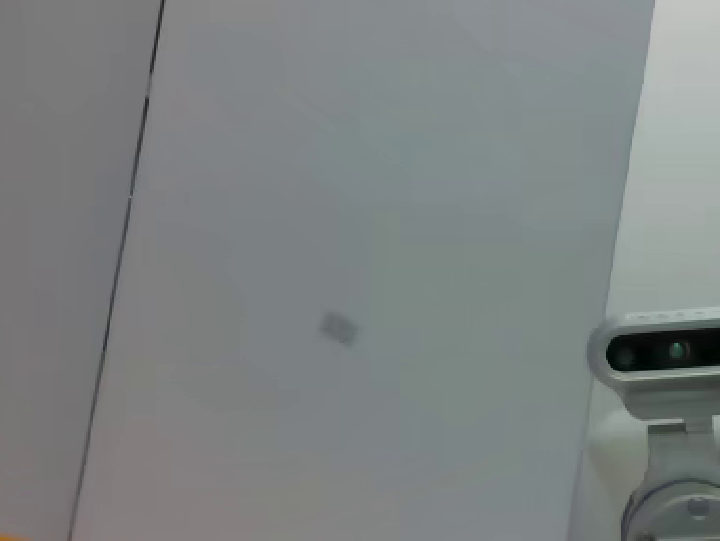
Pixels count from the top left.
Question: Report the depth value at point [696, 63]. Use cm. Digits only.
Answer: 248.2

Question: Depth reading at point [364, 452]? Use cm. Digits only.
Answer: 90.6

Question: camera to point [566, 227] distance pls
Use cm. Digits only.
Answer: 88.2

